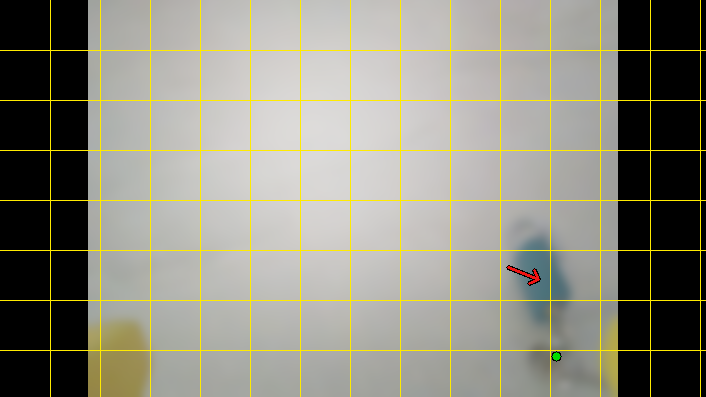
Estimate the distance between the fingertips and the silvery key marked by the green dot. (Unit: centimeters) approx. 10.9 cm
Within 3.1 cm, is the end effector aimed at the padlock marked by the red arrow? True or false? false
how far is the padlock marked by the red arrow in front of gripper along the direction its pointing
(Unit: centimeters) approx. 6.9 cm
